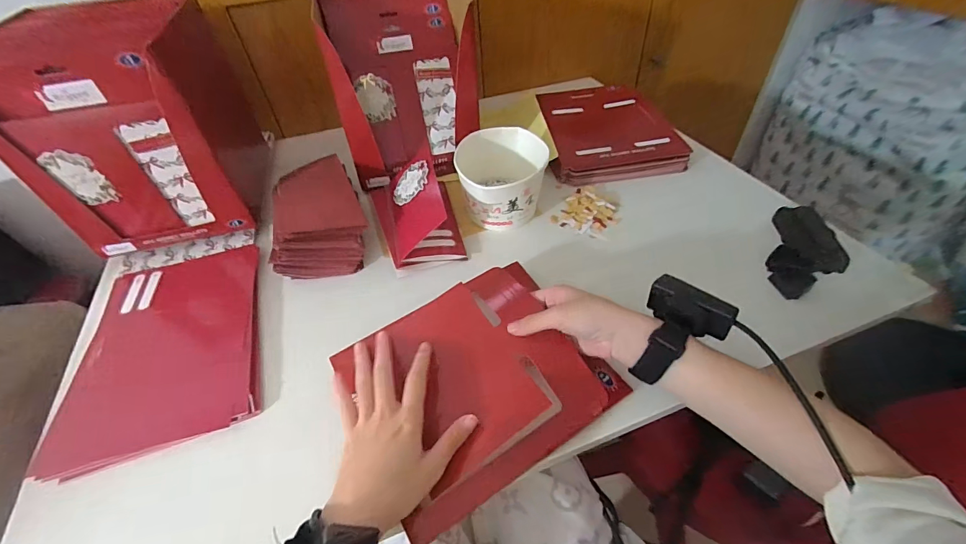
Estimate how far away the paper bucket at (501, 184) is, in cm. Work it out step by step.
Edges: (501, 126), (501, 231)
Physical size ~ 14.8 cm
Apparent size = 231 - 126 = 105 px
Focal length ~ 410 px
Distance from the camera = focal length * physical size / apparent size = 410 * 14.8 / 105 = 57.8 cm
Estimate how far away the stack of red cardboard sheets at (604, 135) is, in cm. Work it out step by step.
Edges: (551, 167), (690, 147)
Physical size ~ 24.5 cm
Apparent size = sqrt((690 - 551)**2 + (167 - 147)**2) = 140 px
Distance from the camera = focal length * physical size / apparent size = 410 * 24.5 / 140 = 71.8 cm
